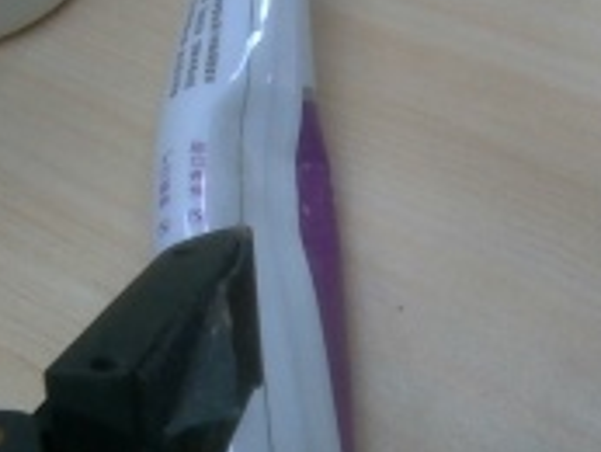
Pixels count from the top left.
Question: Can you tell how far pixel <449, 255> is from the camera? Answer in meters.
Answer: 0.158 m.

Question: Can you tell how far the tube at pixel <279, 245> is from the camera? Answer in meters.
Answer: 0.140 m.

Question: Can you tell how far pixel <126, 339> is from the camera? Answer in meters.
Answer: 0.072 m.

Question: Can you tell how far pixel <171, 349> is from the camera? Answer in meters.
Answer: 0.072 m.

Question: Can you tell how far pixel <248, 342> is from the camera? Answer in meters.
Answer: 0.094 m.

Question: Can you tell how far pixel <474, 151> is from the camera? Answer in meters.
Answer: 0.172 m.

